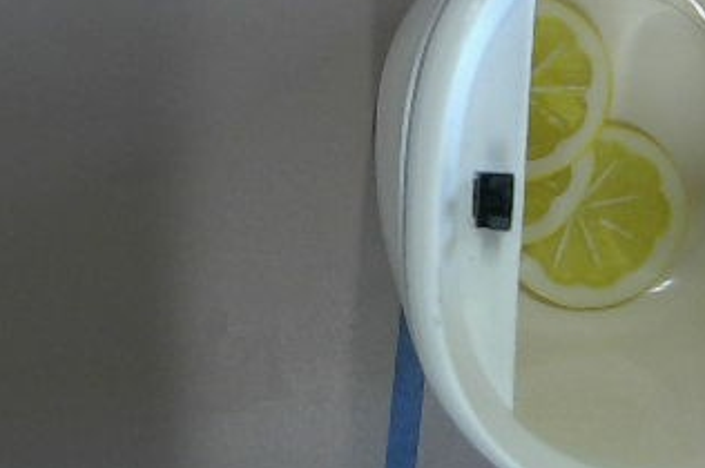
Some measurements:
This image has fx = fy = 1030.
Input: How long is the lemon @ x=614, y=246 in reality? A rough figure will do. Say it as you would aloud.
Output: Six centimetres
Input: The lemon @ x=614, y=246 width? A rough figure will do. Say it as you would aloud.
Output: Four centimetres
